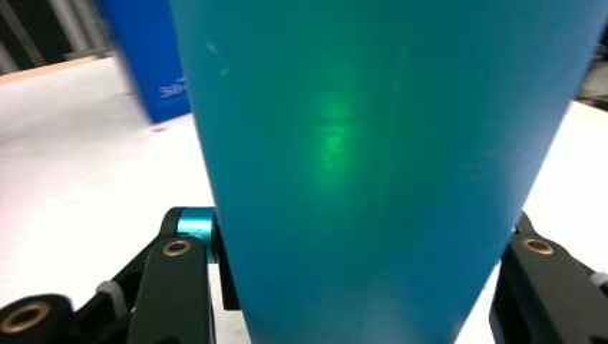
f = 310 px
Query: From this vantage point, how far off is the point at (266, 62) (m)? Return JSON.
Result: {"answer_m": 0.040}
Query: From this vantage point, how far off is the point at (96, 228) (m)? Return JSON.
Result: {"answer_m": 0.221}
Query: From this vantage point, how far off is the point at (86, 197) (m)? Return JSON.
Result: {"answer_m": 0.244}
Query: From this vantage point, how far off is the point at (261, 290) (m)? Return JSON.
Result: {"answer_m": 0.068}
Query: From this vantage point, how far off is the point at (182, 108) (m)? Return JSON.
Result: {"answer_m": 0.325}
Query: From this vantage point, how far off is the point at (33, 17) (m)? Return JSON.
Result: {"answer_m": 1.318}
